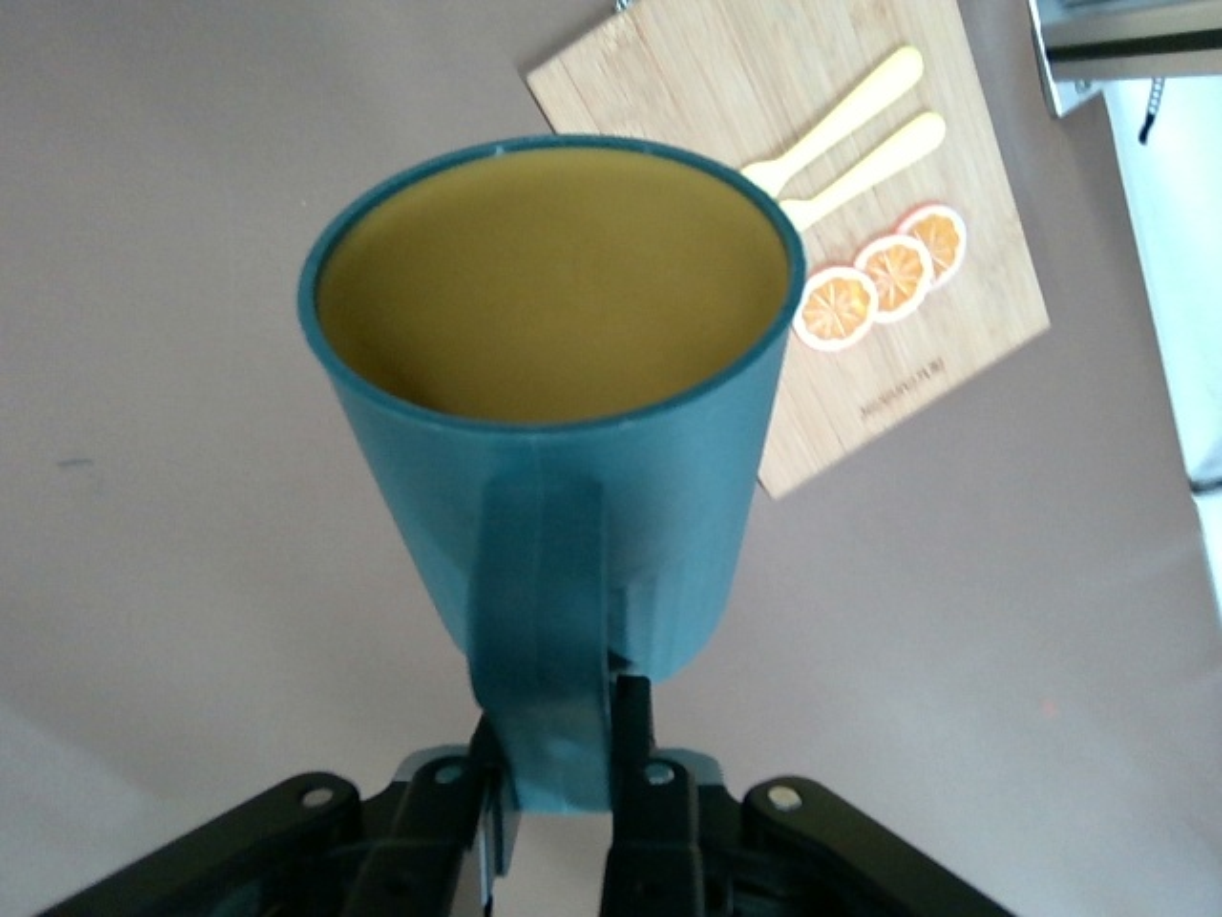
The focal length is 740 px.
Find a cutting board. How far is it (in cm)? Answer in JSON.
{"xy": [728, 81], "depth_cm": 42.3}
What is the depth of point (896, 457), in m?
0.578
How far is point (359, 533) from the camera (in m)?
0.515
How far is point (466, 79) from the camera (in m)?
0.410
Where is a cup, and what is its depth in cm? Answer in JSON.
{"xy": [545, 319], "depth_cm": 16.3}
